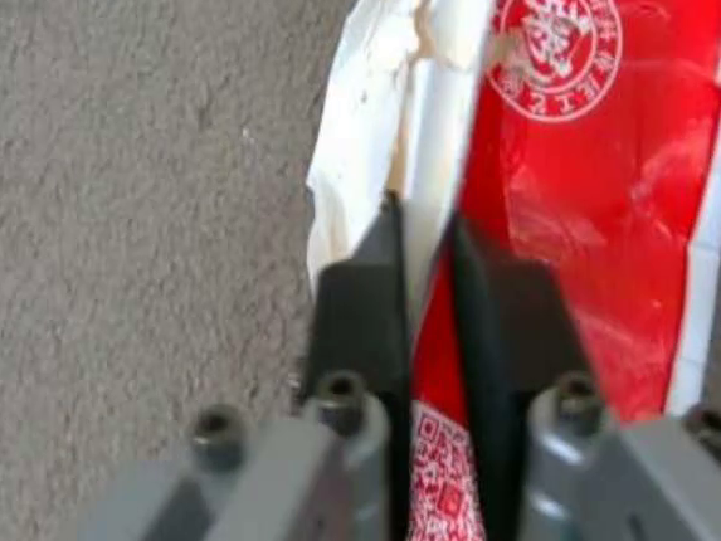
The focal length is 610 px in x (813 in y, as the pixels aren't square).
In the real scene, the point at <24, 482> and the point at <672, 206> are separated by 17.1 cm, point to point.
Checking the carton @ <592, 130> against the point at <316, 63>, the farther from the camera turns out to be the point at <316, 63>.
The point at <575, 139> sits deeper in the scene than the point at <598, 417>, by 4.7 cm.
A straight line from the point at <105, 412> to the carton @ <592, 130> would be 13.5 cm long.
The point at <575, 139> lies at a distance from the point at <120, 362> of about 12.5 cm.
